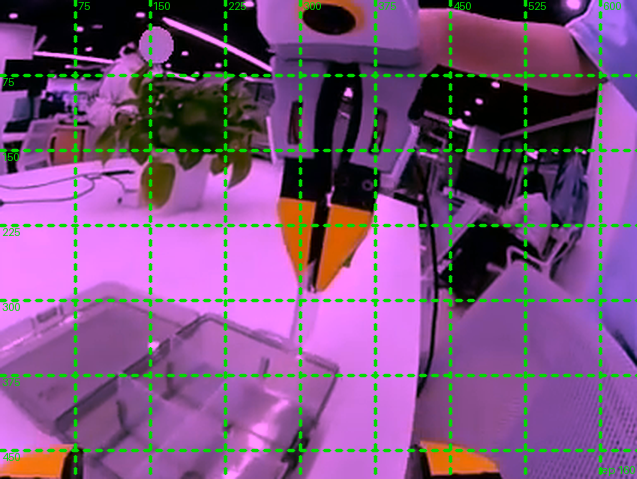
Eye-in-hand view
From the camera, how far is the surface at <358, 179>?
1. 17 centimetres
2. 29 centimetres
1
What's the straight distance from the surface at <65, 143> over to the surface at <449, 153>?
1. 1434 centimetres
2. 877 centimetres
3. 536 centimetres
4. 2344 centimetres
3
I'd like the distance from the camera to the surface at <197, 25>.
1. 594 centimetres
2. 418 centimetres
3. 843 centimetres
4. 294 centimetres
2
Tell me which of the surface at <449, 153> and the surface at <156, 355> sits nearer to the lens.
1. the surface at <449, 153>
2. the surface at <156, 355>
2
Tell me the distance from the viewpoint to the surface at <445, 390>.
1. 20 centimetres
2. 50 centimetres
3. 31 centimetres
3
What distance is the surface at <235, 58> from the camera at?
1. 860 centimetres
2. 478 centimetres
2
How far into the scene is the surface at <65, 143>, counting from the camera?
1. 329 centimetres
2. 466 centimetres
1
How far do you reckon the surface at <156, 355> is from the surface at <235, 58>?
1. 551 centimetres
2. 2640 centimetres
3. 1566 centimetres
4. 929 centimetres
1
